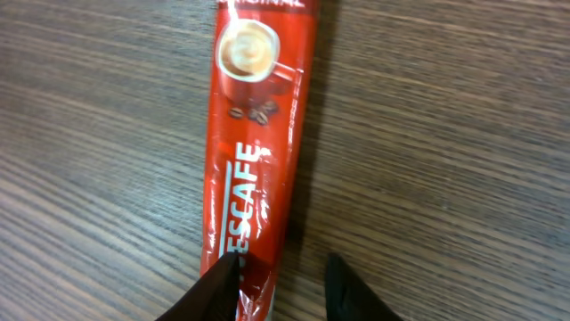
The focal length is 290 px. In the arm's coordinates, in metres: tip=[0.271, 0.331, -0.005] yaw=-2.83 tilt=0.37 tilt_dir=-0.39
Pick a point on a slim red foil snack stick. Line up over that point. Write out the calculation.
Slim red foil snack stick: pixel (264, 44)
Where the gripper would land: (281, 265)
Offset right in the picture ≈ -0.004 m
Offset up in the picture ≈ 0.069 m
Picture right, in the arm's axes = (cos(yaw), sin(yaw)) = (cos(-2.83), sin(-2.83)) = (-0.952, -0.307)
Picture up, in the arm's axes = (-sin(yaw), cos(yaw)) = (0.307, -0.952)
Move = offset right × picture right + offset up × picture up = -0.004 × (-0.952, -0.307) + 0.069 × (0.307, -0.952) = (0.025, -0.064) m
Target = tip + move = (0.271, 0.331) + (0.025, -0.064) = (0.296, 0.267) m
Distance to move = √(0.025² + (-0.064)²) = 0.069 m
Lined up to begin with (within 0.02 m)? 0.069 ≥ 0.02, so no
